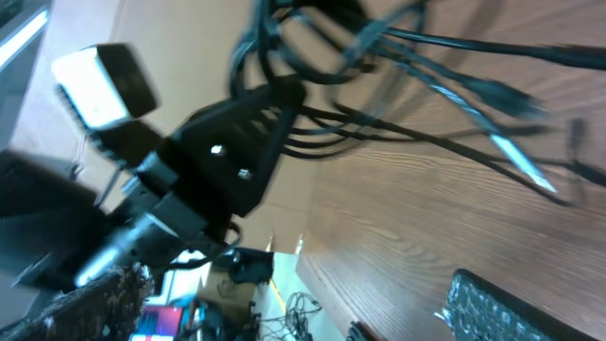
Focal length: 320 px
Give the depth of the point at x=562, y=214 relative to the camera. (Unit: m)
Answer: approximately 0.363 m
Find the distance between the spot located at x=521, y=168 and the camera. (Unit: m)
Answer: approximately 0.418 m
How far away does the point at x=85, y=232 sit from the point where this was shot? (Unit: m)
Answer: approximately 0.200 m
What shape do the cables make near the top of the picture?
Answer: They curve round into loose loops.
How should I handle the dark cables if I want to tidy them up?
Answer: Gently untangle them without yanking.
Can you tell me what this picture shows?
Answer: A tilted close-up shows a bundle of dark cables by a black device, above a brown wood-grain surface, with a blurry, cluttered room in the background.
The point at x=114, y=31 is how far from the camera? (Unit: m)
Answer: approximately 0.824 m
